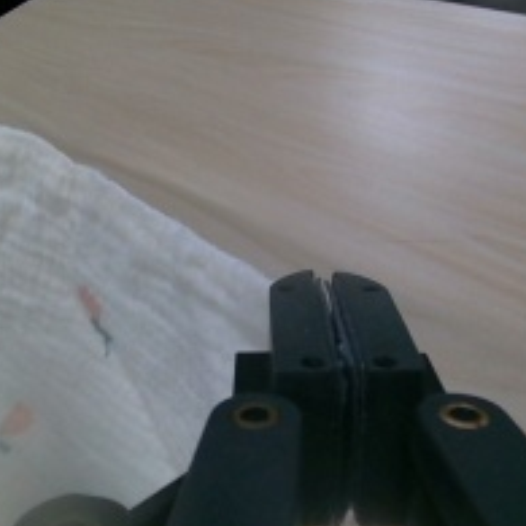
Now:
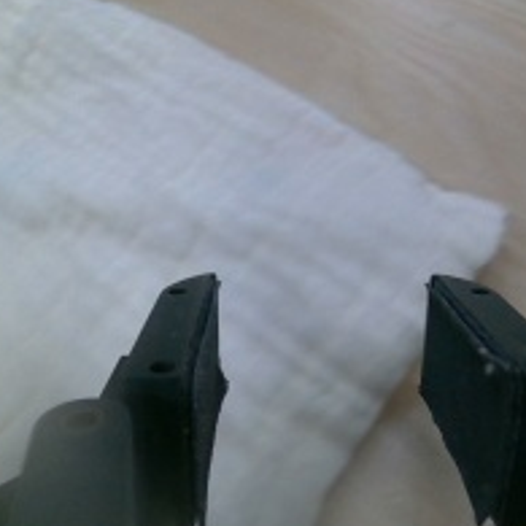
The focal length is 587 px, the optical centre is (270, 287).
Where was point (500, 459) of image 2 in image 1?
on the gripper
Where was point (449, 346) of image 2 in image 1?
on the gripper
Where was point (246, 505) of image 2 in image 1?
out of view
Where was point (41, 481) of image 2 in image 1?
on the gripper
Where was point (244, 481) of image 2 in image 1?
out of view
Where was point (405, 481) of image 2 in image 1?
out of view
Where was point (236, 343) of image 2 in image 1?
out of view
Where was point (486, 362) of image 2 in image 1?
on the gripper
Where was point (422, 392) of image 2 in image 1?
out of view
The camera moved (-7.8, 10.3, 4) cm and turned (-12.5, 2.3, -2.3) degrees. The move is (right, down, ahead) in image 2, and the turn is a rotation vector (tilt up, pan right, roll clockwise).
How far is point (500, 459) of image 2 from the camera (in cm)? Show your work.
In image 1: it moves with the camera, so can't triangulate
Depth ≈ 7.5 cm
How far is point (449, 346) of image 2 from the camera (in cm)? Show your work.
In image 1: it moves with the camera, so can't triangulate
Depth ≈ 9.0 cm
